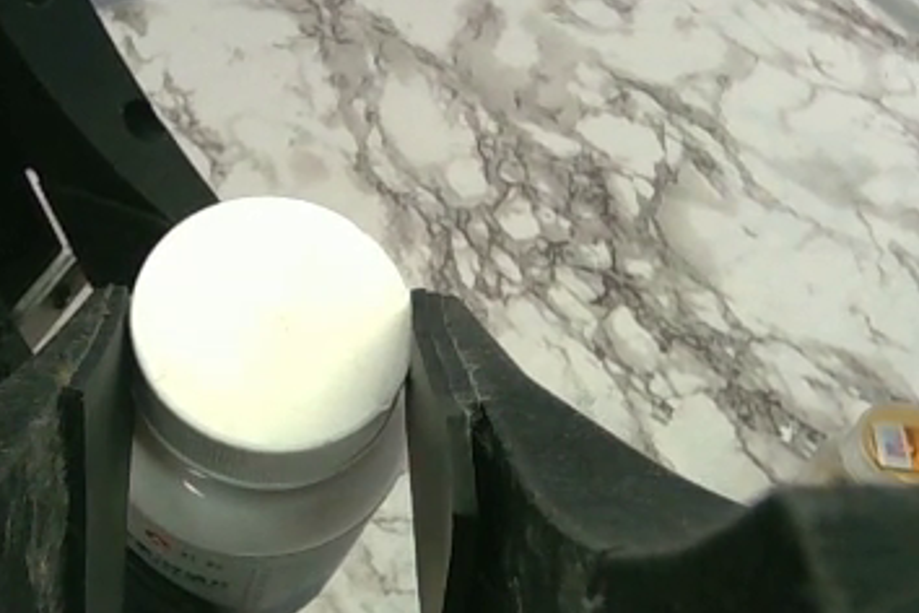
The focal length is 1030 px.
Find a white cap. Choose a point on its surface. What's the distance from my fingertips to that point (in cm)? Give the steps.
Where the fingertips would meet: pixel (279, 312), depth ≈ 14.9 cm
White cap: pixel (273, 331), depth ≈ 13.6 cm
Ahead = object depth - fingertip depth = 13.6 - 14.9 = -1.3 cm
Right of the fingertips ≈ 0.0 cm
Down from the fingertips ≈ 0.1 cm
Total distance = √(ahead² + right² + down²) = √((-1.3)² + 0.0² + 0.1²) = 1.3 cm
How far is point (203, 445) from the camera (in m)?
0.129
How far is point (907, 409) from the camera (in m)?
0.385
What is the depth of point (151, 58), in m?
0.667
